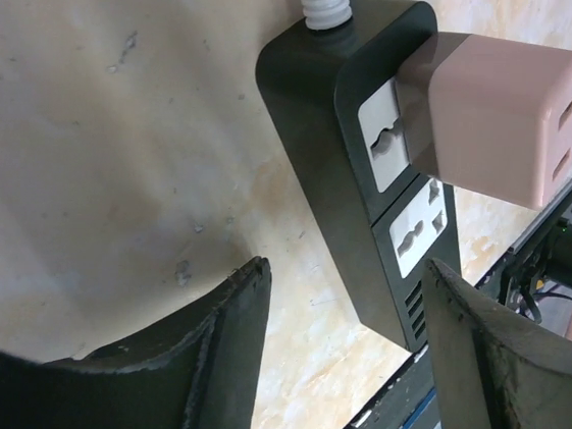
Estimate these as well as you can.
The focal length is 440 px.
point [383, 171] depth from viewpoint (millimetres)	136
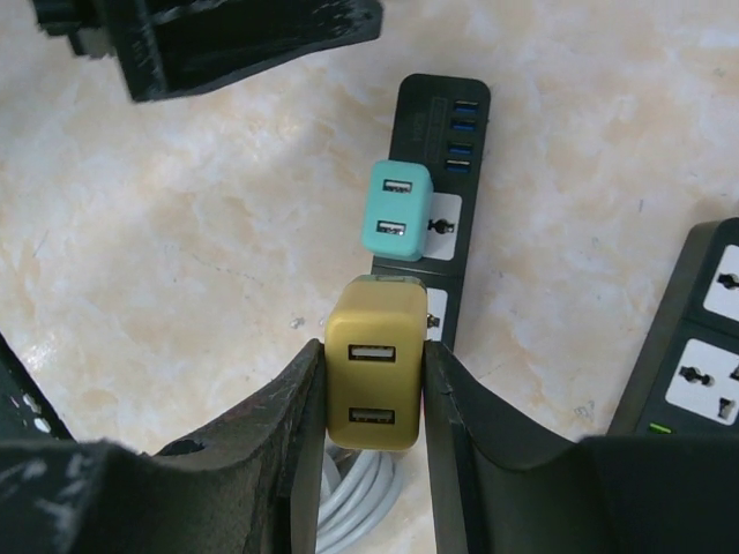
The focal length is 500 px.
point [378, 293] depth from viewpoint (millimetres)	143
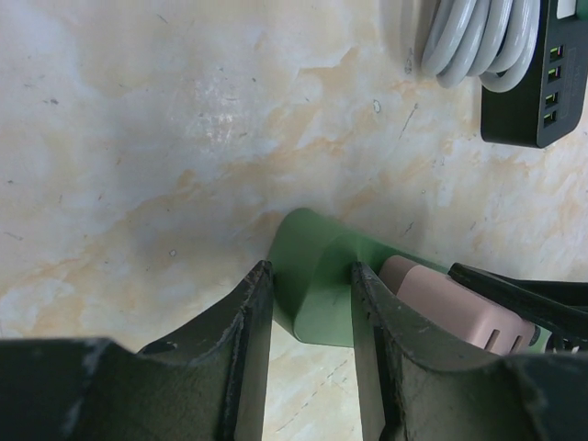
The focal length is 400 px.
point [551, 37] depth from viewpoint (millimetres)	174
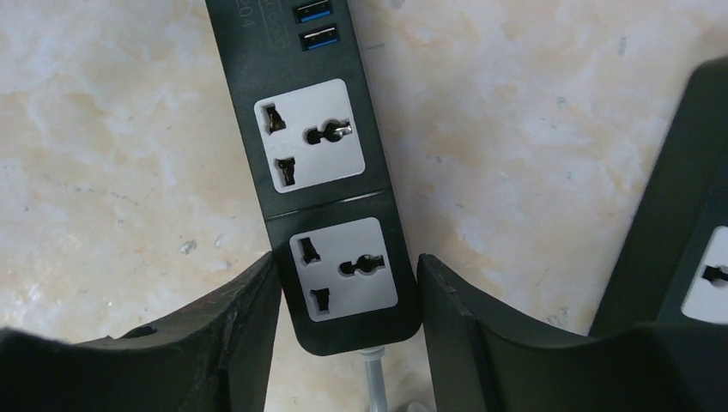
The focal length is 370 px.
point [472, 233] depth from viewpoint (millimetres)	164
